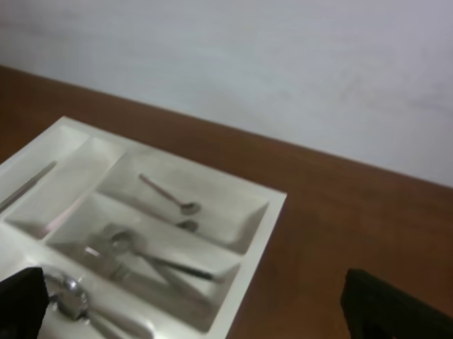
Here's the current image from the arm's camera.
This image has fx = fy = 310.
lateral correction for the metal spoon seen at (189,208): Left: 6 mm.
forward distance from the gripper tips along the approach axis to the metal spoon seen at (189,208): 342 mm.
